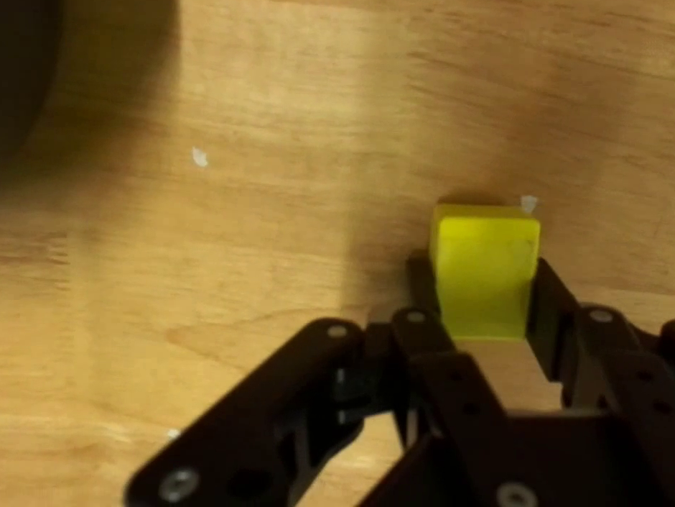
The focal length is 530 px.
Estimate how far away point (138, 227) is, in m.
0.177
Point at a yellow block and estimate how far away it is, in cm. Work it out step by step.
Pixel: (484, 247)
Endpoints: (481, 338), (486, 206)
Size in the image = √((486 − 481)² + (338 − 206)²) = 132 px
Actual size ≈ 3.9 cm
Depth = focal length × actual size / size in the image = 530 × 3.9 / 132 = 15.7 cm
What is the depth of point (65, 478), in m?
0.210
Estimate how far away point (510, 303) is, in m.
0.154
